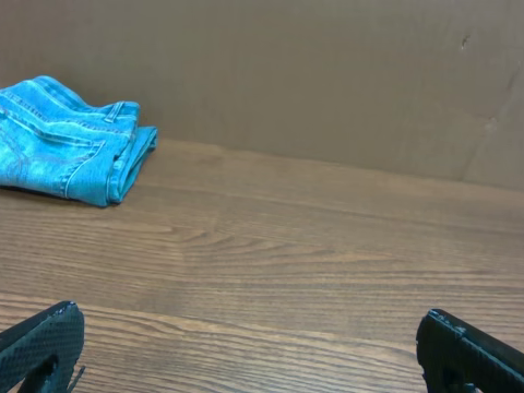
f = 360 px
[request] What is the Euclidean distance from the gripper fingertips to the light-blue garment at (57, 146)? Tell me briefly.
[reply] I'd put it at 43.9 cm.
